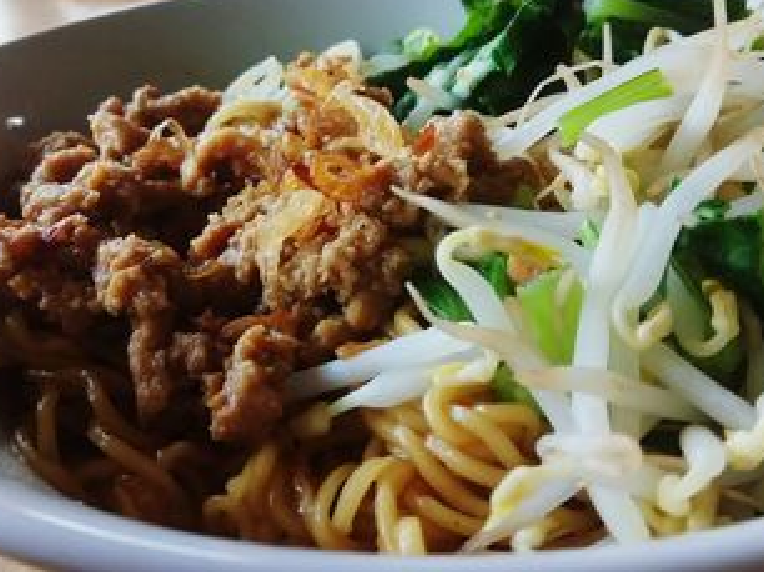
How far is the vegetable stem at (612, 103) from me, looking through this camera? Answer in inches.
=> 14.2 in.
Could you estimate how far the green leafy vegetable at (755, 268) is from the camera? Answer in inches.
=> 12.6 in.
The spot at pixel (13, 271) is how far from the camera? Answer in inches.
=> 14.1 in.
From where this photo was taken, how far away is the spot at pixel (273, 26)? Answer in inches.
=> 18.2 in.
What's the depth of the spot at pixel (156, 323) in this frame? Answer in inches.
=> 13.7 in.
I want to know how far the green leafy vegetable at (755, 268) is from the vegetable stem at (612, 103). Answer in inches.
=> 2.2 in.
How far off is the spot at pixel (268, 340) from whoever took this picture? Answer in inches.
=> 13.3 in.
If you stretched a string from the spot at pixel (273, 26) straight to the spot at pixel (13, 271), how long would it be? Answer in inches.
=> 5.1 in.
